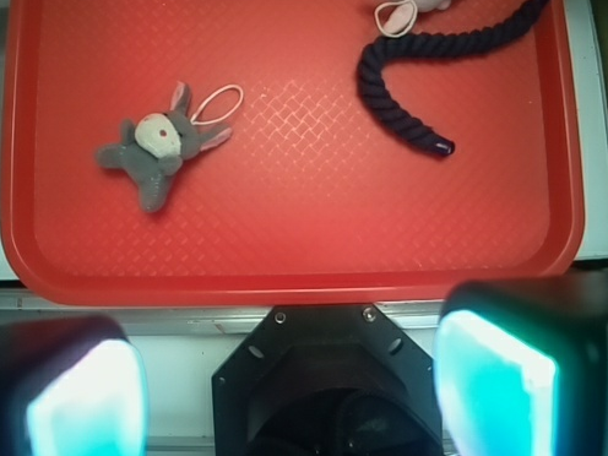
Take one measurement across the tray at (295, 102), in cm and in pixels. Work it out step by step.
Physical size ≈ 40.8 cm
Edge pixels: (5, 102), (573, 102)
Size in pixels = 573 − 5 = 568 px
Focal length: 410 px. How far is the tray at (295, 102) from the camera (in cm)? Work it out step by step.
Depth = focal length × physical size ÷ size in pixels = 410 × 40.8 ÷ 568 = 29.5 cm
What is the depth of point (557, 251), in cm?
27.6
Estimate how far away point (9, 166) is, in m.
0.276
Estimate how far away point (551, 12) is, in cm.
28.2
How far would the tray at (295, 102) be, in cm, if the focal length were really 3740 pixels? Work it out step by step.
Depth = focal length × physical size ÷ size in pixels = 3740 × 40.8 ÷ 568 = 268.6 cm
